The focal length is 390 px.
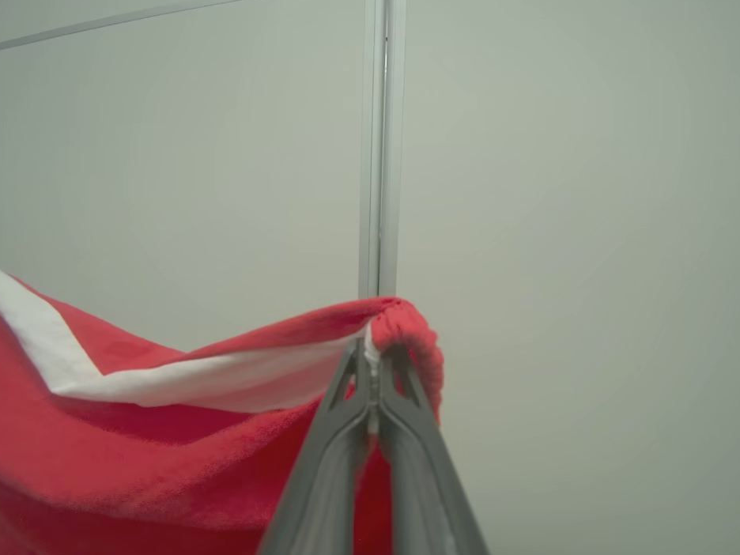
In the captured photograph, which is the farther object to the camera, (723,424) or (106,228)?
(106,228)

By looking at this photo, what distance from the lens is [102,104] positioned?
853 mm

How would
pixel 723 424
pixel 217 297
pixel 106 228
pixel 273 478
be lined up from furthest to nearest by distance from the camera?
pixel 106 228 → pixel 217 297 → pixel 723 424 → pixel 273 478

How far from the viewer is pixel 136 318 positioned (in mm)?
839

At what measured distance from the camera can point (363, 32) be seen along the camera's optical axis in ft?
2.338

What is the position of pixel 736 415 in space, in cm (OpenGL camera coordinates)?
(55.5, -20.7, -55.8)

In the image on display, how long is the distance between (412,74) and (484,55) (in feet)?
0.388

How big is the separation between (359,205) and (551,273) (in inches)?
13.63

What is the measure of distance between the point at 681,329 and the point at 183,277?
0.895m

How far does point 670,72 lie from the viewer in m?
0.588

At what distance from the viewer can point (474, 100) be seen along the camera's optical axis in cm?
66.3

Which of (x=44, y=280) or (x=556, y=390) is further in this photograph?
(x=44, y=280)

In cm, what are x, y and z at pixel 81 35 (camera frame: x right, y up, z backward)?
(-62.6, 52.5, -86.4)

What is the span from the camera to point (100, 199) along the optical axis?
0.860 m

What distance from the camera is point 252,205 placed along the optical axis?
0.772 metres

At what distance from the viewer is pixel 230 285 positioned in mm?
783

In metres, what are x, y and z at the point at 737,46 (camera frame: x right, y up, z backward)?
(0.527, 0.333, -0.563)

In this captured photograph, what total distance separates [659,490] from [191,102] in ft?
3.573

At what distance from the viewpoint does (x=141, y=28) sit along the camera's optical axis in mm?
826

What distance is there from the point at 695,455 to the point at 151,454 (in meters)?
0.762

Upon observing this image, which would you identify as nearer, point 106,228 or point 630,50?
point 630,50

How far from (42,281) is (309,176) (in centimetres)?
70.4

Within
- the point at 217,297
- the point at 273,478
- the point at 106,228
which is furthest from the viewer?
the point at 106,228
